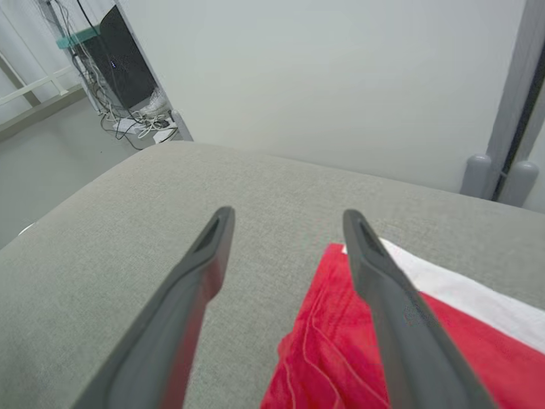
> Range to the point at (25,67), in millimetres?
1909 millimetres
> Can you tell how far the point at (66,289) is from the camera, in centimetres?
32.3 centimetres
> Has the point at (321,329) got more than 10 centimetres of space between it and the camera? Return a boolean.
true
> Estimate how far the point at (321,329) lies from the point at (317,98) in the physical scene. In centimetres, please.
56.7 centimetres
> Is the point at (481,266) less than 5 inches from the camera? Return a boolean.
false
